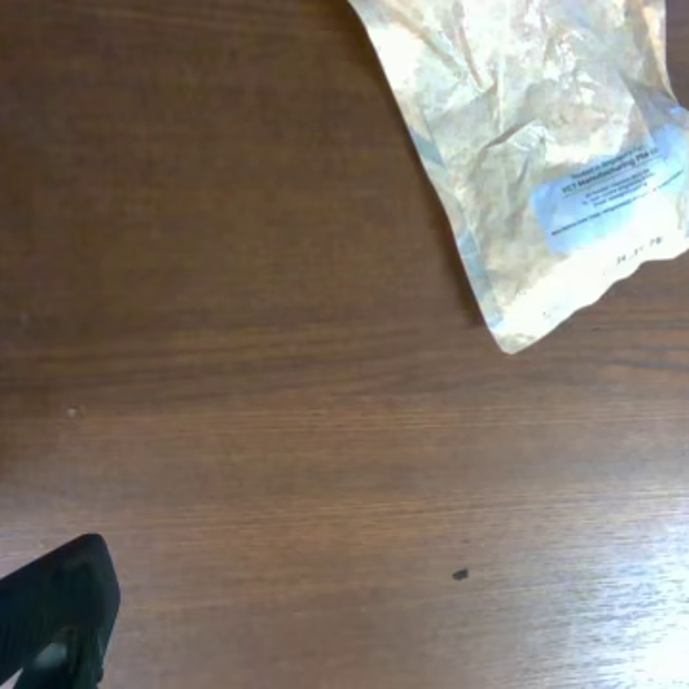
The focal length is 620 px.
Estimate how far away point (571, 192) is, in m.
0.284
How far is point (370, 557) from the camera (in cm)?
31.4
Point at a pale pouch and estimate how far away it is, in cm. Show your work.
Pixel: (569, 155)
Edges: (431, 177), (666, 78)
Size in pixels = sqrt((666 - 431)^2 + (177 - 78)^2) = 255 px
Physical size: about 12.3 cm
Distance = focal length * physical size / size in pixels = 620 * 12.3 / 255 = 29.9 cm
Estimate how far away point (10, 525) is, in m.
0.284
